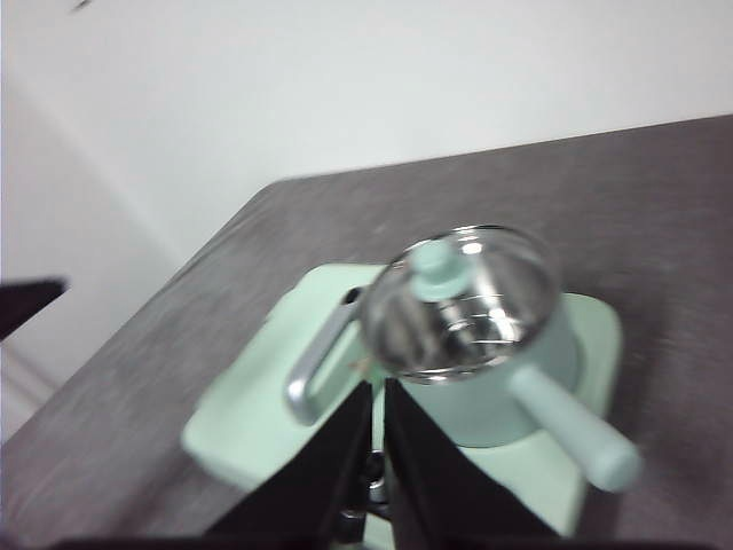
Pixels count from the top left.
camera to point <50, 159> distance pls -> About 137.0 cm.
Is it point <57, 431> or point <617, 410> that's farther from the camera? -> Point <57, 431>.
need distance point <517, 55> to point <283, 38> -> About 40.2 cm.
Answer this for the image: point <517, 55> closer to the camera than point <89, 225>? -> Yes.
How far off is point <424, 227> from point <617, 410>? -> About 39.8 cm.
